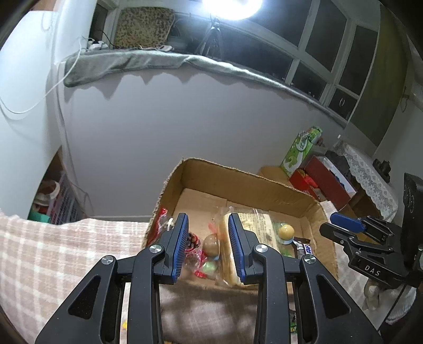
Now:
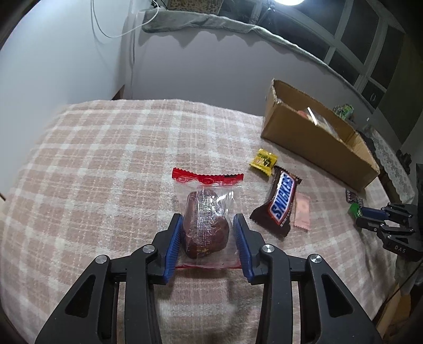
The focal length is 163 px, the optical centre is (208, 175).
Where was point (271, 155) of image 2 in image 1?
hidden
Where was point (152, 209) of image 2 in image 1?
out of view
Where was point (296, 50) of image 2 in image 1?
[246, 77]
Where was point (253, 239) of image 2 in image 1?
on the gripper
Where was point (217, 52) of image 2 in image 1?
[147, 98]
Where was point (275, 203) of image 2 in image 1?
out of view
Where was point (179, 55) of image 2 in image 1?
[105, 108]
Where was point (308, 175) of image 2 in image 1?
[212, 317]
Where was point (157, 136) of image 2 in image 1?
[50, 283]
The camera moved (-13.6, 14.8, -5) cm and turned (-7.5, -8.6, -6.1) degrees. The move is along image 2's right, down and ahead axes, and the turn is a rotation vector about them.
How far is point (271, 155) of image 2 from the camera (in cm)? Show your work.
Match in image 1: hidden, so can't triangulate
Estimated depth ≈ 20.4 cm
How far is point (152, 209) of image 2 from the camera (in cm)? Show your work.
Match in image 1: out of view, so can't triangulate
Estimated depth ≈ 13.1 cm
